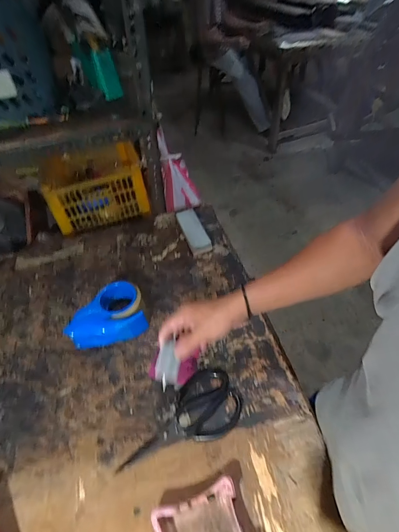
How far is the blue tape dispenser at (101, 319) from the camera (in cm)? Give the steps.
Edges: (63, 332), (143, 309)
Physical size: about 17.5 cm
Size in pixels = sqrt((143 - 63)^2 + (332 - 309)^2) = 83 px
Focal length: about 300 px
Distance from the camera = focal length * physical size / size in pixels = 300 * 17.5 / 83 = 63.3 cm
